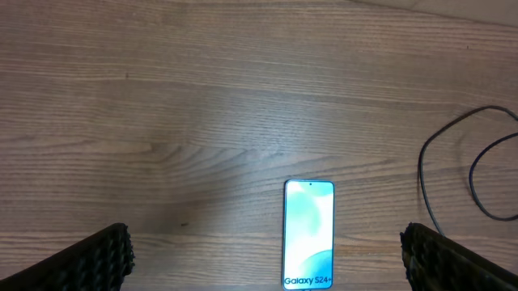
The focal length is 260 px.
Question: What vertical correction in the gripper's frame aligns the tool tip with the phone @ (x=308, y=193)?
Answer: 15.9 cm down.

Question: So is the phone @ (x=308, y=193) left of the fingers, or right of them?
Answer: Right.

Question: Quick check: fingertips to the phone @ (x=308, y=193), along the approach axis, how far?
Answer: Approximately 24.3 cm.

